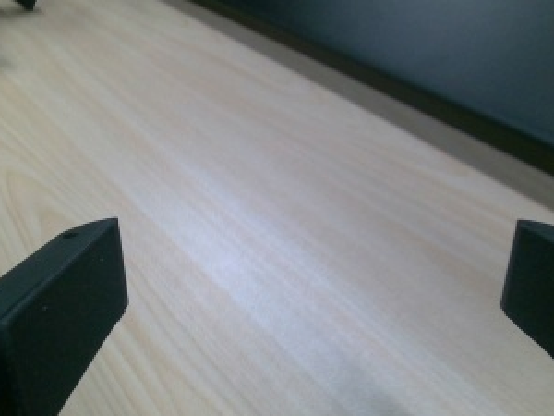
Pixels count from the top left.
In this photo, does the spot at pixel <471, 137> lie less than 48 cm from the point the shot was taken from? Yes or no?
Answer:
Yes.
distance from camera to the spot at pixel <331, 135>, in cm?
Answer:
23.9 cm.
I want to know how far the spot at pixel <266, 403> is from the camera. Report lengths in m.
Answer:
0.145 m.
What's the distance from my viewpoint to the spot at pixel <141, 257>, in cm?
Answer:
18.5 cm.
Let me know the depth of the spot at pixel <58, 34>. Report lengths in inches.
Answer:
12.7 in.
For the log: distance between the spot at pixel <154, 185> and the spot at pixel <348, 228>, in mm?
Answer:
104 mm.
